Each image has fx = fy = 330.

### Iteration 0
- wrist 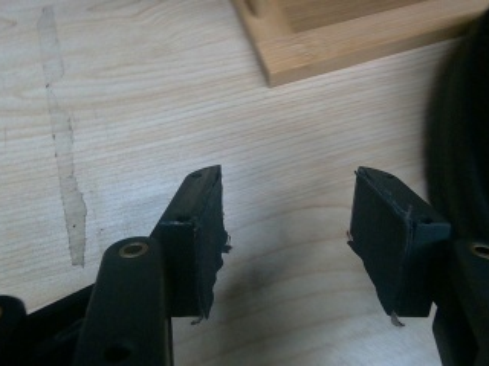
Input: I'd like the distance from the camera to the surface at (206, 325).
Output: 4.7in
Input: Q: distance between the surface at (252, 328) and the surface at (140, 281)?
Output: 2.7in
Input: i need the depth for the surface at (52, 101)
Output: 6.3in
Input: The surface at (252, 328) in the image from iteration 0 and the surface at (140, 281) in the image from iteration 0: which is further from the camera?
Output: The surface at (252, 328) in the image from iteration 0
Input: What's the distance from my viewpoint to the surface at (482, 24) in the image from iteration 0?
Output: 5.6in

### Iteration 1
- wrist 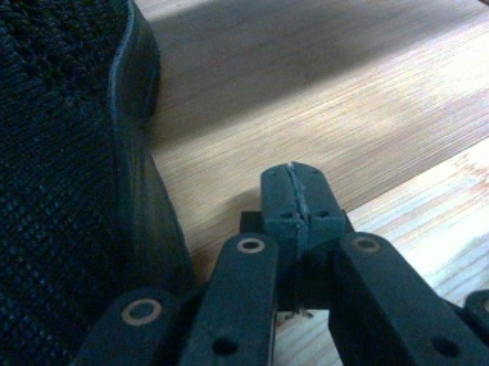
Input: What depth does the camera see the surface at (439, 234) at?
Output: 4.3in

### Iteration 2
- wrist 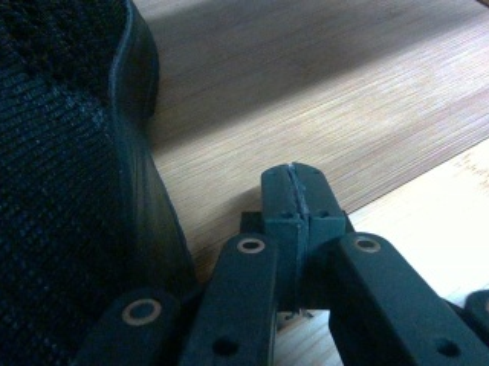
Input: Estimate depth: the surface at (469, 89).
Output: 5.5in
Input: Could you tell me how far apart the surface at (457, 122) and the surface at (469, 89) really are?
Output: 0.9in
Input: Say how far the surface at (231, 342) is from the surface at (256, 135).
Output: 3.9in

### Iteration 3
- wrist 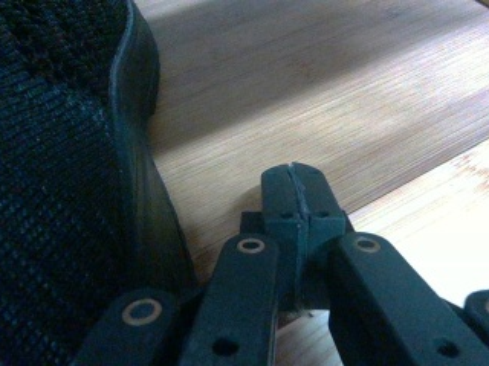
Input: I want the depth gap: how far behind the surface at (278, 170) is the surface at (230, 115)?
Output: 1.8in
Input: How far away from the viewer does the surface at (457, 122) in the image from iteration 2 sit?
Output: 5.2in
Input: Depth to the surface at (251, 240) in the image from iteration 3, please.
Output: 2.9in
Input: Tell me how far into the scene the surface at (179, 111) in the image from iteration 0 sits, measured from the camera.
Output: 6.1in
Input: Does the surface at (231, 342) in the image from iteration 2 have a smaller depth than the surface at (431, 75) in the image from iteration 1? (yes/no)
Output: Yes
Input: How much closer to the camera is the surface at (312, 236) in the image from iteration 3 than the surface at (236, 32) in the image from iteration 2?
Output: 3.9in
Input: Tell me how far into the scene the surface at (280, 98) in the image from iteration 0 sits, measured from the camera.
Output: 6.2in
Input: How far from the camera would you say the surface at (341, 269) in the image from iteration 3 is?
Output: 2.7in
